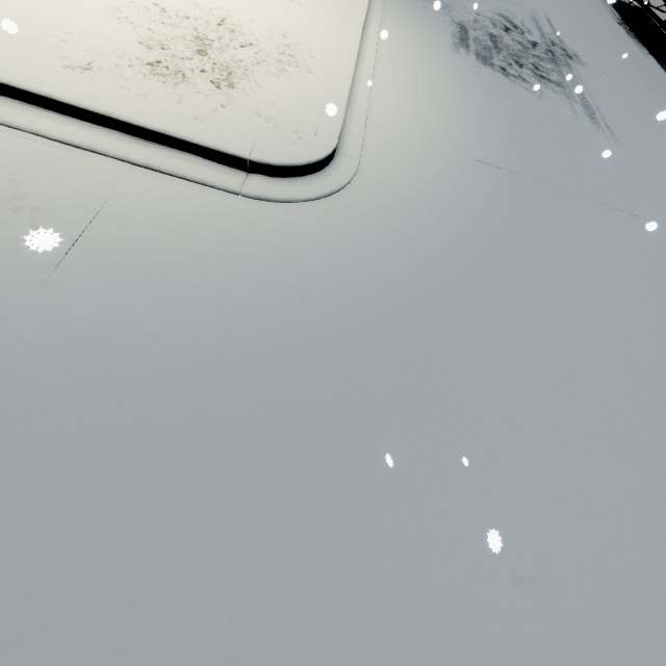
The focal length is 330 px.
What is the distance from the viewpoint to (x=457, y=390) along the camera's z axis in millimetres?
3648

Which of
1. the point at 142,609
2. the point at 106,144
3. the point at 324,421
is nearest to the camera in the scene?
the point at 142,609

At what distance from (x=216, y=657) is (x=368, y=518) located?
53.6 inches

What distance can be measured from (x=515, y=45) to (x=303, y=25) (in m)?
7.64

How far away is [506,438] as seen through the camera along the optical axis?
3510mm

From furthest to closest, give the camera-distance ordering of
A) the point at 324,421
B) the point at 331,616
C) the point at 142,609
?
the point at 324,421 → the point at 331,616 → the point at 142,609

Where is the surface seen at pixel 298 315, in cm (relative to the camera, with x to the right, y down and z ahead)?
(-38, -19, 360)

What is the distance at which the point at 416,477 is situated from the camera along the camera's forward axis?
3.08 meters

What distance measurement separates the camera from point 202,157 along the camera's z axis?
14.1 feet

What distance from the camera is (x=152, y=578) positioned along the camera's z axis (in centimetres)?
229

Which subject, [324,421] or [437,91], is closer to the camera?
[324,421]

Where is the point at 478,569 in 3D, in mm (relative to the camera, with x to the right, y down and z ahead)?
(1236, 2016, 2836)

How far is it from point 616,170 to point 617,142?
5.20 ft

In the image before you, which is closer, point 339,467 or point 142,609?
point 142,609

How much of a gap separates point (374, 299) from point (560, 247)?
3737 millimetres

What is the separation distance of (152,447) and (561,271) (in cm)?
592

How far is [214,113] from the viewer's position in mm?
4477

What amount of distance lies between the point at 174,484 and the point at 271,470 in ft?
2.44

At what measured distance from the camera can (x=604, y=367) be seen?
4398 mm

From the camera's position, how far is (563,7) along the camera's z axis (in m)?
14.3

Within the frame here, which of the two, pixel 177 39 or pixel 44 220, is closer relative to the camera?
pixel 44 220

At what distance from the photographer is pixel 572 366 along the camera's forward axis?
4.27m

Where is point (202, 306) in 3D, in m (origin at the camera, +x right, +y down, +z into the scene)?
(-1.32, -0.27, 3.36)
